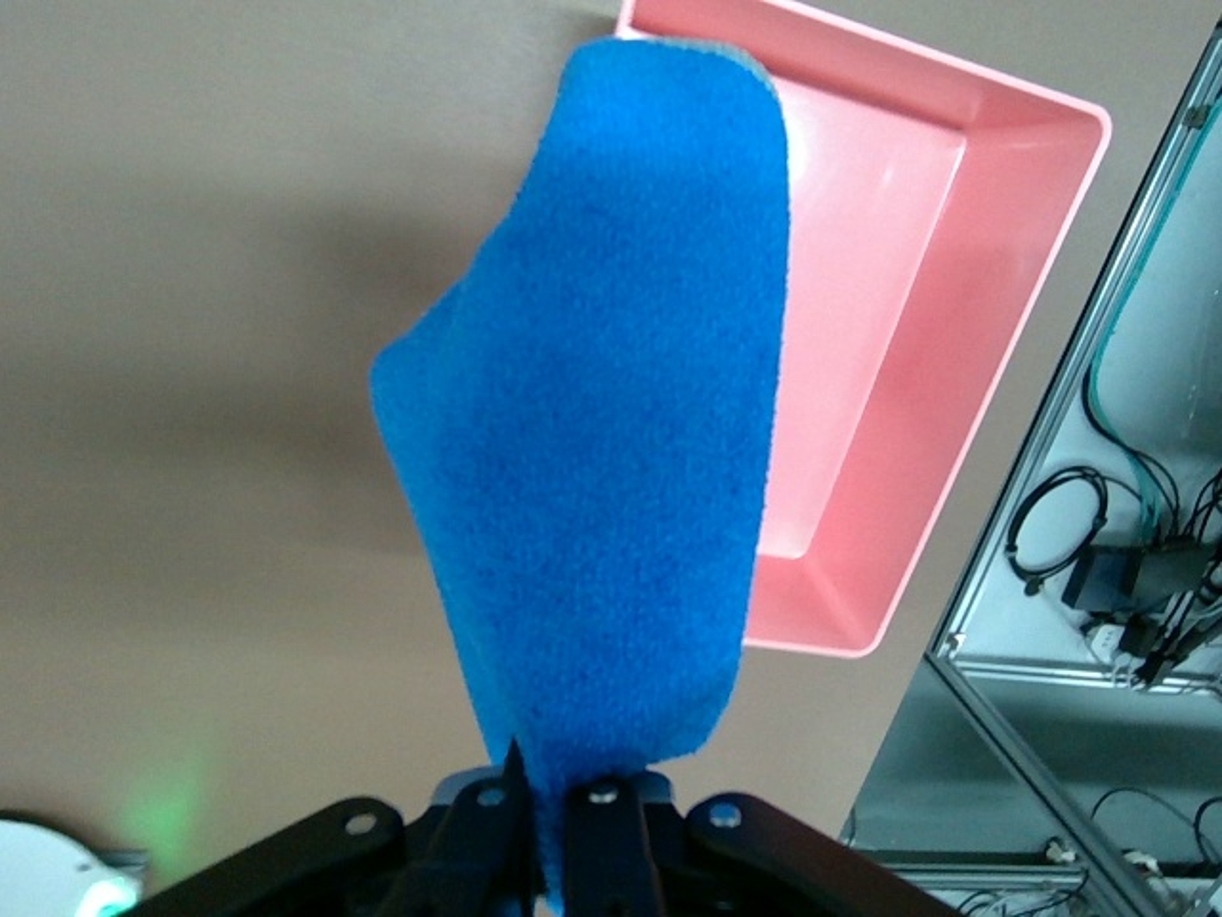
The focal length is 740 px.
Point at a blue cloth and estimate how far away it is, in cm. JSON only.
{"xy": [575, 409], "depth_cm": 11.6}
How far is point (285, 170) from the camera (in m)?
0.388
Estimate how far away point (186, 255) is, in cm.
39.7
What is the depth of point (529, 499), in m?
0.117
